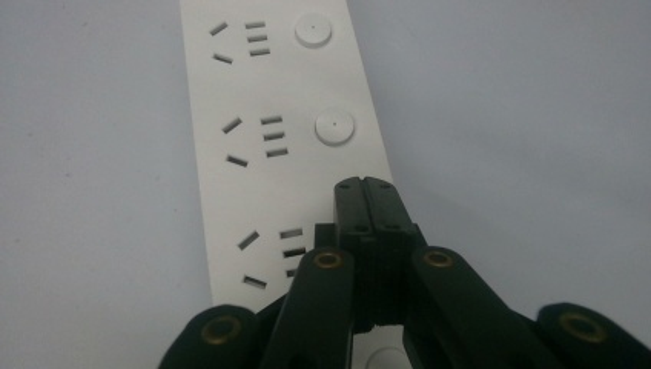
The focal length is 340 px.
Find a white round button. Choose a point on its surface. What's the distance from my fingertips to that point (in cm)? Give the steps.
Where the fingertips would meet: pixel (351, 203), depth: about 11.2 cm
White round button: pixel (312, 26), depth: about 13.2 cm
Ahead = object depth - fingertip depth = 13.2 - 11.2 = 2.0 cm
Right of the fingertips: about -1.4 cm
Down from the fingertips: about -6.9 cm
Straight-line distance = sqrt(ahead^2 + right^2 + down^2) = sqrt(2.0^2 + (-1.4)^2 + (-6.9)^2) = 7.3 cm
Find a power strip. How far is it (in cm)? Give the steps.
Pixel: (287, 137)
Edges: (196, 157), (379, 137)
Span in pixels = sqrt((379 - 196)^2 + (157 - 137)^2) = 184 px
Physical span: about 6.6 cm
Depth = focal length * physical span / span in pixels = 340 * 6.6 / 184 = 12.2 cm
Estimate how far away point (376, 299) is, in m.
0.076
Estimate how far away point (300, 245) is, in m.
0.110
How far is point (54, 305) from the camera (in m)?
0.131
